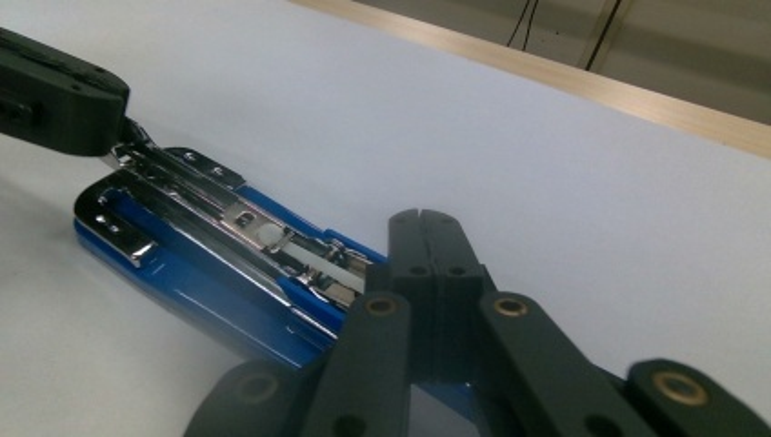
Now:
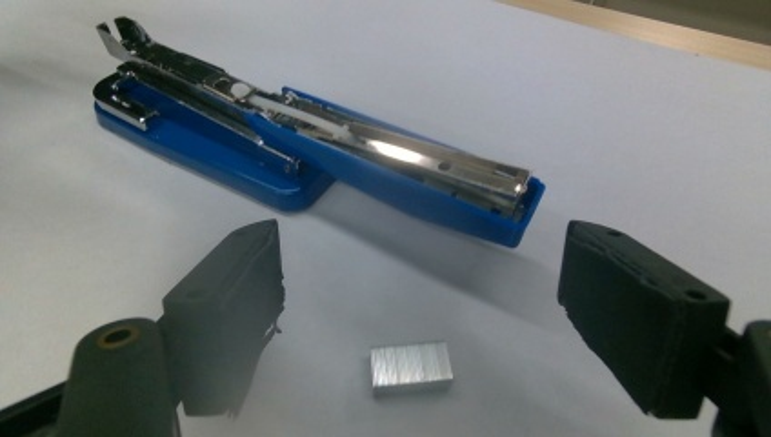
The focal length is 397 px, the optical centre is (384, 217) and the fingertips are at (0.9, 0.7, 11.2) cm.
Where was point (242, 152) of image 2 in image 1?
[266, 309]
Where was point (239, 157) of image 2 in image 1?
[261, 315]
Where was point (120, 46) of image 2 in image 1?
[113, 154]
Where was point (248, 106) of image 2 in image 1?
[281, 261]
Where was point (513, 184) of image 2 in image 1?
out of view
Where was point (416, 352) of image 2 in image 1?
out of view
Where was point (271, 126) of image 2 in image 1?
[314, 299]
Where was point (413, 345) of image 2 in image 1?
out of view
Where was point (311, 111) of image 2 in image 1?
[362, 271]
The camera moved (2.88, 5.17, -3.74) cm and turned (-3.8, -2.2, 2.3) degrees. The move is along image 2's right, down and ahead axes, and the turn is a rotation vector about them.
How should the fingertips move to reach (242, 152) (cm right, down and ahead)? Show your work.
Match in image 1: (266, 309)
Lens distortion: small
Without the rotation = (266, 309) rotated by (3.8, 2.2, -2.3) degrees = (287, 285)
Parallax in y = 285 - 152 = 133 px
Pixels from centre = 285 - 217 = 68 px
Depth = (focal length * move down - pixels from centre * move ahead) / parallax = (397 * 5.17 - 68 * (-3.74)) / 133 = (2052.49 - (-254.32)) / 133 = 2306.81 / 133 = 17.3 cm
Right of the camera = (x - centre x) * depth / focal length = (242 - 384) * 17.3 / 397 = -6.2 cm
Down from the camera = (y - centre y) * depth / focal length = (152 - 217) * 17.3 / 397 = -2.8 cm
From the fingertips = (right, down, depth) - fingertips = (-6.2, -2.8, 17.3) - (0.9, 0.7, 11.2) = (-7.1, -3.5, 6.1) cm
Would closing now pinch that exact spot? no
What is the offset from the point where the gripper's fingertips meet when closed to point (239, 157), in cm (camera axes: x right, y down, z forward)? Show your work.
Match in image 1: (261, 315)
Lens distortion: small
Without the rotation = (261, 315) rotated by (3.8, 2.2, -2.3) degrees = (283, 291)
Parallax in y = 291 - 157 = 134 px
Pixels from centre = 291 - 217 = 74 px
Depth = (focal length * move down - pixels from centre * move ahead) / parallax = (397 * 5.17 - 74 * (-3.74)) / 134 = (2052.49 - (-276.76)) / 134 = 2329.25 / 134 = 17.4 cm
Right of the camera = (x - centre x) * depth / focal length = (239 - 384) * 17.4 / 397 = -6.4 cm
Down from the camera = (y - centre y) * depth / focal length = (157 - 217) * 17.4 / 397 = -2.6 cm
From the fingertips = (right, down, depth) - fingertips = (-6.4, -2.6, 17.4) - (0.9, 0.7, 11.2) = (-7.3, -3.3, 6.2) cm
Would closing now pinch that exact spot? no
